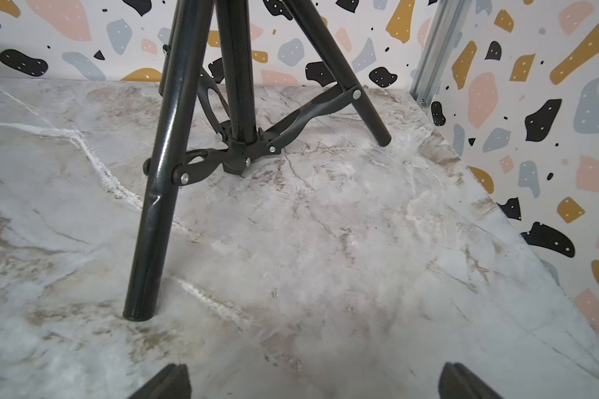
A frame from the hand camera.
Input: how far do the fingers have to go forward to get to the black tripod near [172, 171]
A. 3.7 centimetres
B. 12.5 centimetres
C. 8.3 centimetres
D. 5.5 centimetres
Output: C. 8.3 centimetres
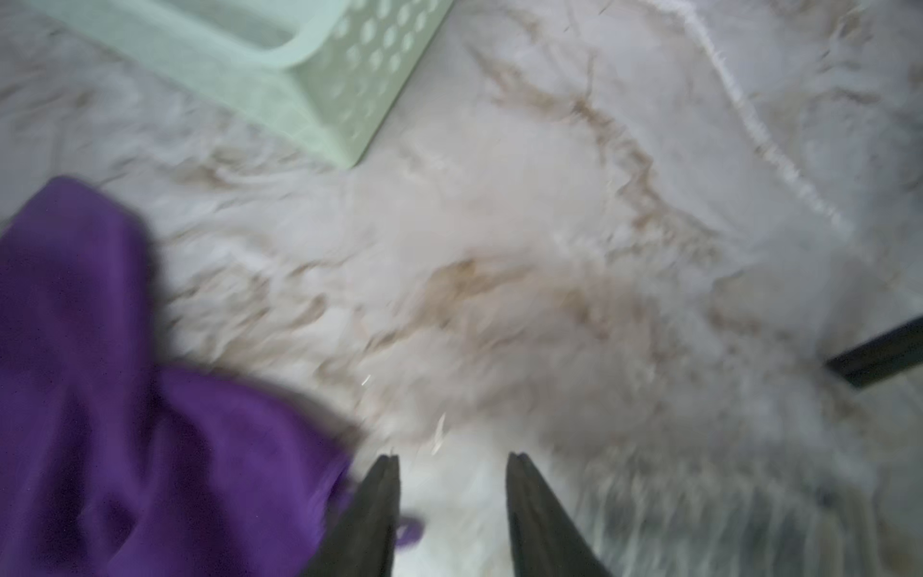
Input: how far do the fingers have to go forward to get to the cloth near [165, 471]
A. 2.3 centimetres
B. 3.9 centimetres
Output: B. 3.9 centimetres
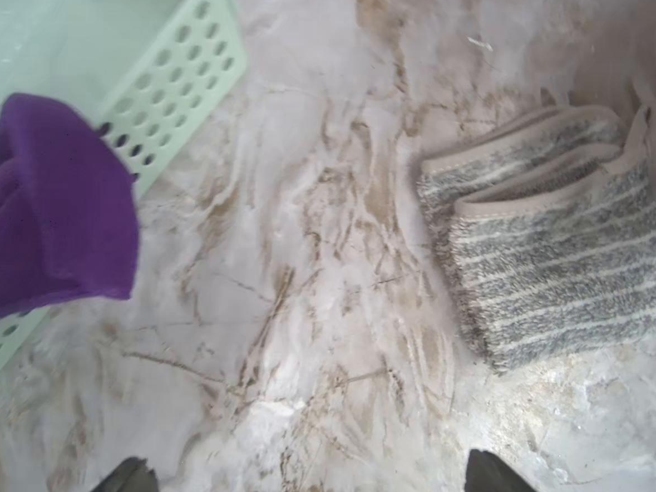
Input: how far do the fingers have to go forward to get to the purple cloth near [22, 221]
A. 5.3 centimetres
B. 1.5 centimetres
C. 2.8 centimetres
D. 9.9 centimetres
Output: D. 9.9 centimetres
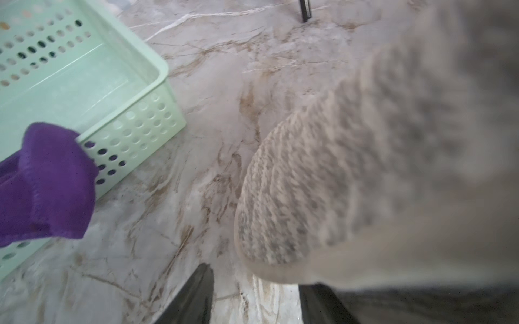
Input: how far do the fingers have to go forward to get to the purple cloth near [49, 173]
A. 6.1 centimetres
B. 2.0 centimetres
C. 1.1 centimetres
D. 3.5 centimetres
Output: A. 6.1 centimetres
